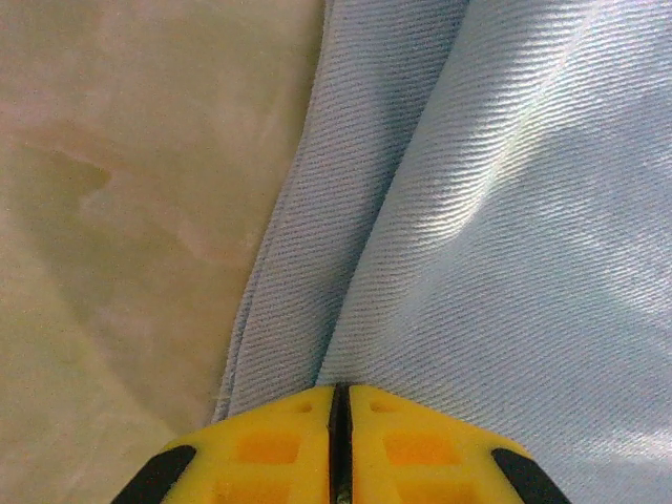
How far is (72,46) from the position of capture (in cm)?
7.3

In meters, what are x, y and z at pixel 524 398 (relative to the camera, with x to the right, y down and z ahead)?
(0.051, 0.040, 0.112)

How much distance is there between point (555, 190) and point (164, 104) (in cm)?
9.6

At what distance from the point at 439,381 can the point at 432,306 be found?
1.9 centimetres

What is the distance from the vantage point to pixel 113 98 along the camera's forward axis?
7.7 cm

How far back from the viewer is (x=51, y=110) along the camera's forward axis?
7.3cm

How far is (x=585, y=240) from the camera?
113 mm

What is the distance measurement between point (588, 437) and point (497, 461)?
83 millimetres

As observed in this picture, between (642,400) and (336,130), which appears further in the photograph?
(642,400)

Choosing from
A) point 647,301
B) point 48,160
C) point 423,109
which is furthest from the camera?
point 647,301

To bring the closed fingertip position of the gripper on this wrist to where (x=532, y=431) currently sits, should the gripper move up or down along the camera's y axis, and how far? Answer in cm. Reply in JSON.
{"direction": "down", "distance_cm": 2.0}

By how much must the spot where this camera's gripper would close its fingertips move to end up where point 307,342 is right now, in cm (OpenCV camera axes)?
(-0.8, -0.9, 0.0)

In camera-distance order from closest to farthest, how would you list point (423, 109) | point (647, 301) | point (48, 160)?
1. point (48, 160)
2. point (423, 109)
3. point (647, 301)

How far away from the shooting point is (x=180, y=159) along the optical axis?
0.084 meters

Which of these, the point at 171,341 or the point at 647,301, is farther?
the point at 647,301

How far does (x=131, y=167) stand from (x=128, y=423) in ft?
0.172

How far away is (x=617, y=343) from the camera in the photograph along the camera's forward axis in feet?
0.400

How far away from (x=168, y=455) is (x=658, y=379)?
14.3 centimetres

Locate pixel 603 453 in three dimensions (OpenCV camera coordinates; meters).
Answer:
(0.082, 0.062, 0.125)

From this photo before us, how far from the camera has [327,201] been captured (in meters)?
0.093

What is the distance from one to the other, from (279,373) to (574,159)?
9.3 cm

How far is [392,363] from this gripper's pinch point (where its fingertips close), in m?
0.013

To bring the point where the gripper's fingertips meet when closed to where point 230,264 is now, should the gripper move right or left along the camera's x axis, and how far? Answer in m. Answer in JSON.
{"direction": "left", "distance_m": 0.024}

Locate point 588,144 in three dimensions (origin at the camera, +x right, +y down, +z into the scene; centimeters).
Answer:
(6.7, -2.9, 10.9)

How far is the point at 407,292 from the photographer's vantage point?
0.313 feet

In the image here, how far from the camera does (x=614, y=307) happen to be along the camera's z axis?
0.395ft

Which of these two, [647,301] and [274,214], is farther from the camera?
[647,301]
